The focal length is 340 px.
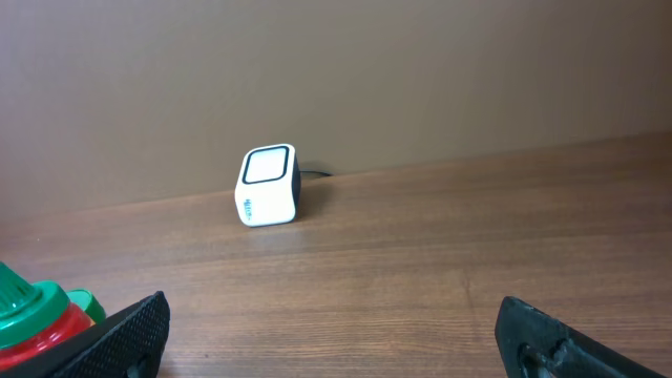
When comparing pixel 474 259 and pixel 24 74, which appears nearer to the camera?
pixel 474 259

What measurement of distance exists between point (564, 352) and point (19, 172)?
96.4cm

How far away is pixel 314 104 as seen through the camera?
1.898 ft

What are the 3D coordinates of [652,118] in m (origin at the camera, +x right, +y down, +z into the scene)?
(0.499, -0.109, 0.527)

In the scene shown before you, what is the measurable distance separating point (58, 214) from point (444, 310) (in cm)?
82.4

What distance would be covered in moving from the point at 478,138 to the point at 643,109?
0.243 m

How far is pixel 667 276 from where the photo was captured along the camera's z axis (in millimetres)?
299

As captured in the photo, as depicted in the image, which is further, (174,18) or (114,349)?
(174,18)

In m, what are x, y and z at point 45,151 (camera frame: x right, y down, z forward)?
(-0.583, -0.073, 0.685)

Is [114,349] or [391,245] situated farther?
[391,245]

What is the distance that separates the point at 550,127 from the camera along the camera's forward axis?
551 millimetres

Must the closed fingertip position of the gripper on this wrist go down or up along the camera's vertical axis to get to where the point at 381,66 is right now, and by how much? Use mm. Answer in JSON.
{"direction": "up", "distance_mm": 226}

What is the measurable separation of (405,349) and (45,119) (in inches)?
30.08

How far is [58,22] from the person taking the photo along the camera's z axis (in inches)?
22.19

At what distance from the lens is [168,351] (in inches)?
13.11

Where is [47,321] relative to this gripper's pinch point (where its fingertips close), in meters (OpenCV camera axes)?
(-0.213, 0.065, 0.157)

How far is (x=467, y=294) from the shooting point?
0.325 meters

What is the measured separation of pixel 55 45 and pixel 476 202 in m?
0.735

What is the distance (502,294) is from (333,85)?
39.5 centimetres

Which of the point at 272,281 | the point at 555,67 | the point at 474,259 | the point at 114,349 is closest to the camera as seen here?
the point at 114,349

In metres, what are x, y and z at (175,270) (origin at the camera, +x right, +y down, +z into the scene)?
(-0.211, 0.111, 0.457)

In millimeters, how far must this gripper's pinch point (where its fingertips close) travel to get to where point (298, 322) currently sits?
261

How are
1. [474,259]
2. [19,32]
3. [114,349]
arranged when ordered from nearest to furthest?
[114,349]
[474,259]
[19,32]

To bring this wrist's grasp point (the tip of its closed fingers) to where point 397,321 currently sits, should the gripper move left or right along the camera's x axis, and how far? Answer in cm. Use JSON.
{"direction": "right", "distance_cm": 6.0}

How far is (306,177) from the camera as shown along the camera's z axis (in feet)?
2.112

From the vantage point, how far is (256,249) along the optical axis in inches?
18.34

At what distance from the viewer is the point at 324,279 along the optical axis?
0.384 meters
